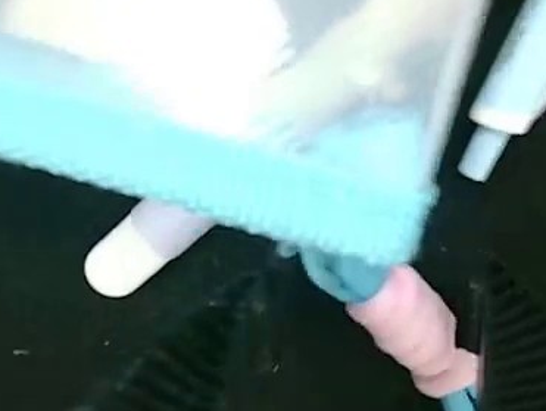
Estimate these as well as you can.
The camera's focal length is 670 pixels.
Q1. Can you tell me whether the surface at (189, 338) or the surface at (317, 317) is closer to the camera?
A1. The surface at (189, 338).

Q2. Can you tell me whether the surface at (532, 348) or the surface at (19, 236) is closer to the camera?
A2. The surface at (532, 348).

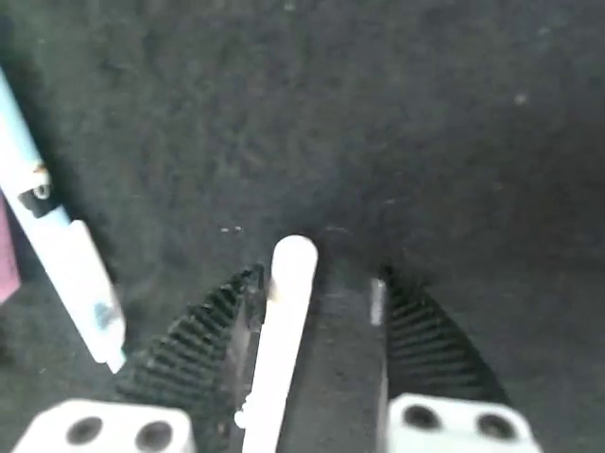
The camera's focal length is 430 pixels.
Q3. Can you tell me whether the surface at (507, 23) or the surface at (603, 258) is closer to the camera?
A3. The surface at (507, 23).

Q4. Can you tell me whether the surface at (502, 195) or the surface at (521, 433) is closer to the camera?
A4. The surface at (521, 433).

